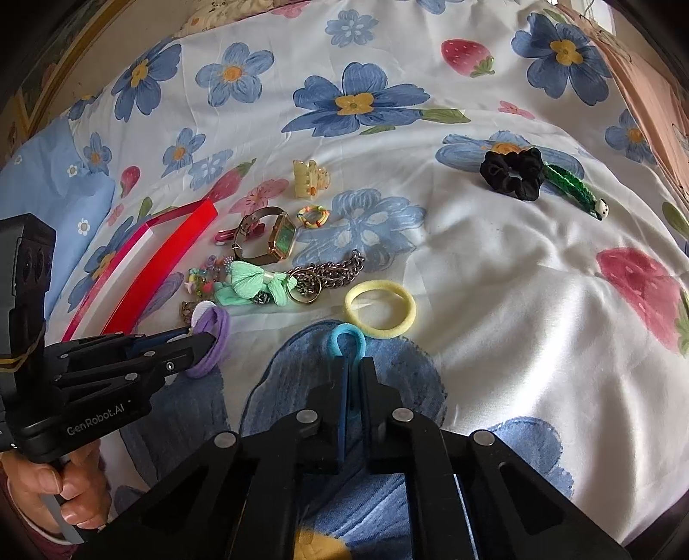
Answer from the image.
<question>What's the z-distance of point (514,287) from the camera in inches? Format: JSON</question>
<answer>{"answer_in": 5}</answer>
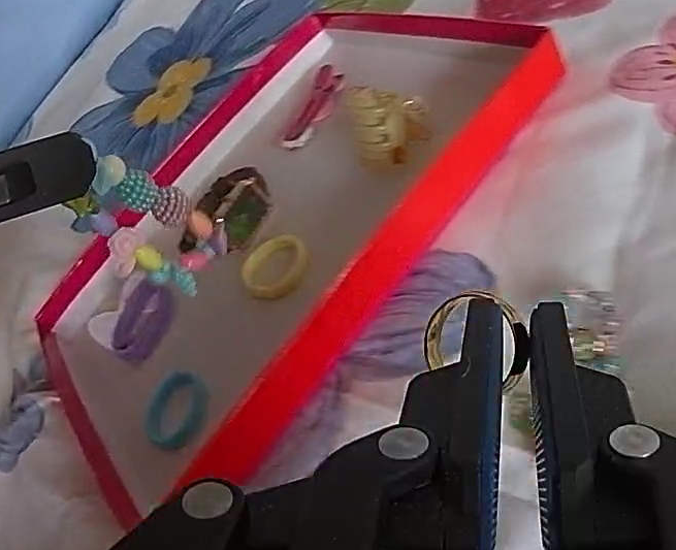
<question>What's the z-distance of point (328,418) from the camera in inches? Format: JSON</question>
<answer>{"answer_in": 10}</answer>
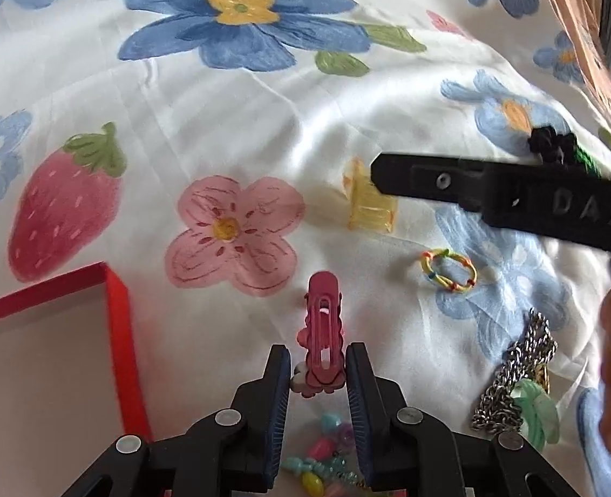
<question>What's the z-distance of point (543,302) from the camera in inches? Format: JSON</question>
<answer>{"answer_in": 7}</answer>
